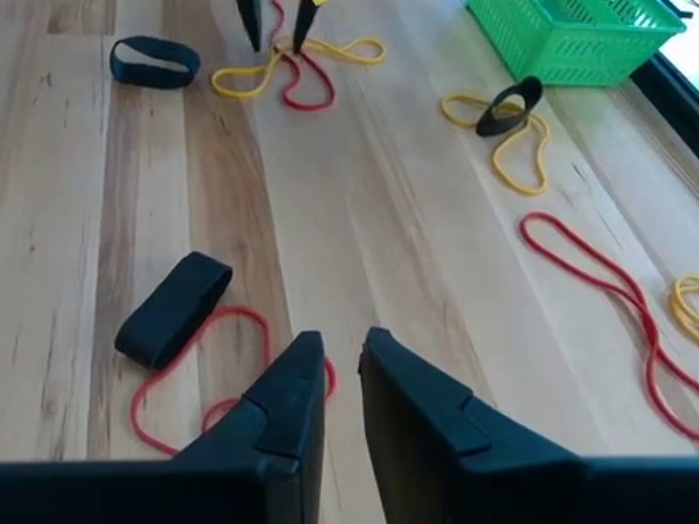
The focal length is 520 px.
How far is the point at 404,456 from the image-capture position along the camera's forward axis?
0.08 m

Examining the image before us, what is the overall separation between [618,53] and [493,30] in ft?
0.30

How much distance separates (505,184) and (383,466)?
10.89 inches

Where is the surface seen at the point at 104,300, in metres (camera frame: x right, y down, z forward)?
(-0.112, 0.018, 0.225)

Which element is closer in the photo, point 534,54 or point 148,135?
point 148,135

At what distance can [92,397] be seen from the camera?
20.0 centimetres

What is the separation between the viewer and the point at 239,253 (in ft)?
0.84

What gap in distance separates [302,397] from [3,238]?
0.743ft

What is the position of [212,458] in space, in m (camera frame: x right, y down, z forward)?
(-0.015, 0.022, 0.056)

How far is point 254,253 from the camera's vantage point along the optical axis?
0.26 m

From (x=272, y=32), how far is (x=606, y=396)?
0.32m

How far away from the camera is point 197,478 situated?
33 mm

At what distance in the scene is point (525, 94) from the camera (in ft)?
1.19

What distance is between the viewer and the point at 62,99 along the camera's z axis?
0.29 m

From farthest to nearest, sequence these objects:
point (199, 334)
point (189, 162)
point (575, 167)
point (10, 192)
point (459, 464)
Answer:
point (575, 167) > point (189, 162) > point (10, 192) > point (199, 334) > point (459, 464)

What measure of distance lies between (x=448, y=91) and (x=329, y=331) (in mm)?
223

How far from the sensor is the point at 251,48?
362 millimetres

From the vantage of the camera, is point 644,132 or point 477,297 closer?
point 477,297

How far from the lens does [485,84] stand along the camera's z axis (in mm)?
397

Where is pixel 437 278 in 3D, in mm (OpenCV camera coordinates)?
(46, 9, 277)

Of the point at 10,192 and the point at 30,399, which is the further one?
the point at 10,192

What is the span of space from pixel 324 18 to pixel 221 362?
303 millimetres

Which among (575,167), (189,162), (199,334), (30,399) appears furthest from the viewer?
(575,167)
